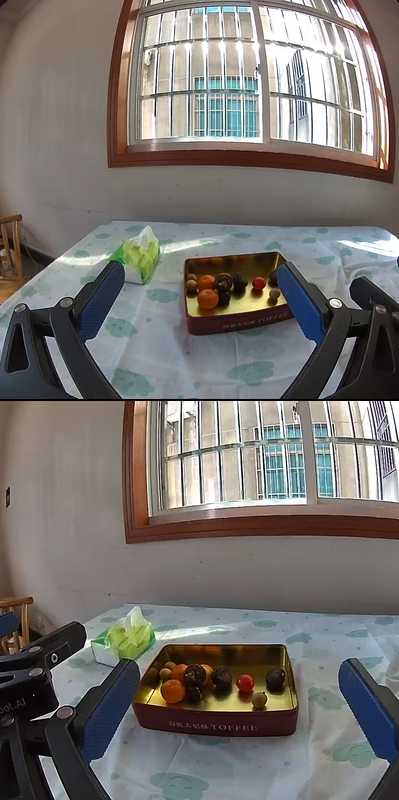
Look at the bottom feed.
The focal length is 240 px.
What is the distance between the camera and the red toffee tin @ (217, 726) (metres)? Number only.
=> 0.289
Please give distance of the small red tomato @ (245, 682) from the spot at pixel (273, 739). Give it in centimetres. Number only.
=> 11.7
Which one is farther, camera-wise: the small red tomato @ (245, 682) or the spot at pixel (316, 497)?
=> spot at pixel (316, 497)
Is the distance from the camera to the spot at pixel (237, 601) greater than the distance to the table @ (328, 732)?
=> yes
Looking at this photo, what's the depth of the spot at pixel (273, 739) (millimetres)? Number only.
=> 273
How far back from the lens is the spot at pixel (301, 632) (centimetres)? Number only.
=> 54.6
